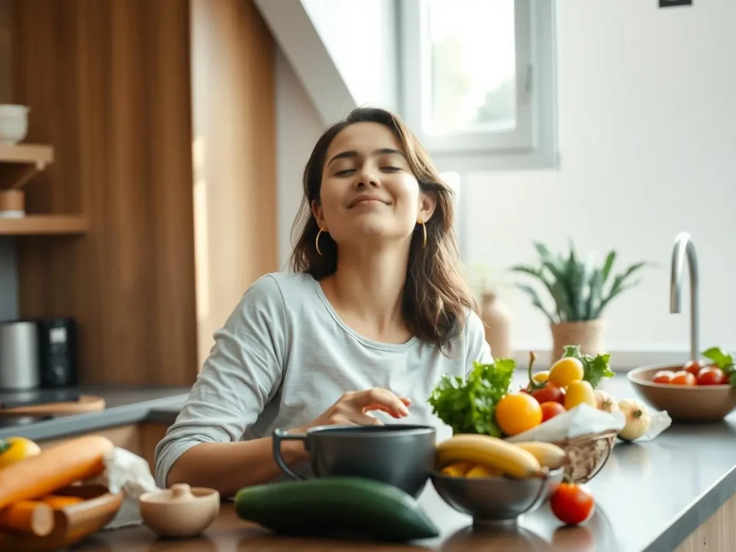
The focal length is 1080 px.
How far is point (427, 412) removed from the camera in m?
1.83

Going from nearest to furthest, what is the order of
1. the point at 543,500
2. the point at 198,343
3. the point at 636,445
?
the point at 543,500 → the point at 636,445 → the point at 198,343

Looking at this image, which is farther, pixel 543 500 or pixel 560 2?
pixel 560 2

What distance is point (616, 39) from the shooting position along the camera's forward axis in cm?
338

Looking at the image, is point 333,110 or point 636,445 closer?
point 636,445

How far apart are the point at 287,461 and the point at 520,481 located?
352mm

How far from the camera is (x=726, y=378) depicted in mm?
2268

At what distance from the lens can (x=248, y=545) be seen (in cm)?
119

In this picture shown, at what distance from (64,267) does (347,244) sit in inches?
66.5

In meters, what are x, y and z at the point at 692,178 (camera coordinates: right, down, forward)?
(0.99, -0.30, 3.30)

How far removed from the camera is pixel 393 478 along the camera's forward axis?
123cm

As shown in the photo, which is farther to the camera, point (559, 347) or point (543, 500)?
point (559, 347)

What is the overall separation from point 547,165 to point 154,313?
50.8 inches

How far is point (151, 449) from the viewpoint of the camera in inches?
112

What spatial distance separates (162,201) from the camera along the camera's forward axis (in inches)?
124

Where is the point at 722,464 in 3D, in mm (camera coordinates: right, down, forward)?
(580, 309, 1771)

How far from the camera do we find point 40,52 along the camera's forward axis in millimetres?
3309

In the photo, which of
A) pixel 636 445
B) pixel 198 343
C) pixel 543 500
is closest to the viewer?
pixel 543 500

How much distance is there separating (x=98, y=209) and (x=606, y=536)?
2.32 meters

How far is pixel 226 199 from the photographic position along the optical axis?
3.23 m

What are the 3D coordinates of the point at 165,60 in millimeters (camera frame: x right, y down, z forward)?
(-586, -621, 3129)

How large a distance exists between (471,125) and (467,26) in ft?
1.05

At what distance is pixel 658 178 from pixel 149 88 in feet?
5.15
